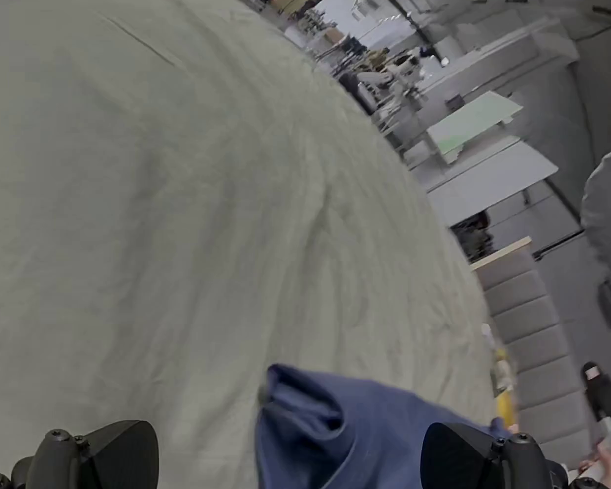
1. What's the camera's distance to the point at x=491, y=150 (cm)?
317.6 centimeters
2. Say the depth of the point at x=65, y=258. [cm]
8.3 centimeters
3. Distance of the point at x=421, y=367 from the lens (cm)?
28.5 centimeters
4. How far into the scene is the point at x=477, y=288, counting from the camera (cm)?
114.4 centimeters
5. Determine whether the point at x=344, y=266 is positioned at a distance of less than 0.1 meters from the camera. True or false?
false
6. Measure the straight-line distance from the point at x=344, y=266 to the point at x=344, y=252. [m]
0.018 meters
